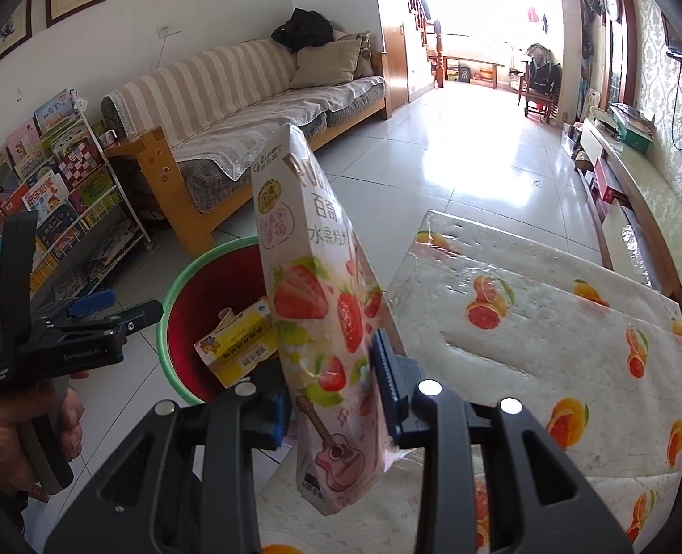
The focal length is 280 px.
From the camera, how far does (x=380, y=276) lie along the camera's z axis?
35.12 inches

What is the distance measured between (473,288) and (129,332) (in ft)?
1.09

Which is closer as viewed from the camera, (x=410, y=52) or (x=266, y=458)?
(x=266, y=458)

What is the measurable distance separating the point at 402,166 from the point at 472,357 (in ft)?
4.40

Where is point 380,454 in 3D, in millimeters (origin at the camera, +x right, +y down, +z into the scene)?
(16, 73, 95)

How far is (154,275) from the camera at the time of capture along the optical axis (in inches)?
41.02

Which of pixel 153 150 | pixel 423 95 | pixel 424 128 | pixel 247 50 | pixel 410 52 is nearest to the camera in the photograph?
pixel 153 150

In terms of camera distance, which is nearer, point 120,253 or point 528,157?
point 120,253

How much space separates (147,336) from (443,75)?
4131 millimetres

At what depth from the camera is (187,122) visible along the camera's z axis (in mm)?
1121

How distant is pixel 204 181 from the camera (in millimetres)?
816

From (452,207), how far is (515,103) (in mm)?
2849

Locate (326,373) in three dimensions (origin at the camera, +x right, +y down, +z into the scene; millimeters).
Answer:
(-4, 30, 83)

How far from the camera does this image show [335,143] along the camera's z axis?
1.69 meters

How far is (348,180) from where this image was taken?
1330 millimetres

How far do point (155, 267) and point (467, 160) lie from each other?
1767 millimetres

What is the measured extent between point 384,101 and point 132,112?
1.77m

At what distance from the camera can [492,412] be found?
6.7 cm

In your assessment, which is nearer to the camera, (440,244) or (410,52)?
(440,244)

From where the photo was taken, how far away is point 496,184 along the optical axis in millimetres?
1194

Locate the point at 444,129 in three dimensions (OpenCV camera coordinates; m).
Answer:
(0.785, -1.095, 1.743)

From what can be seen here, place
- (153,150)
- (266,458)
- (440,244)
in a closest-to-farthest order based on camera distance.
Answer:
1. (440,244)
2. (266,458)
3. (153,150)

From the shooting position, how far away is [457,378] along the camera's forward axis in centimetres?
22.7
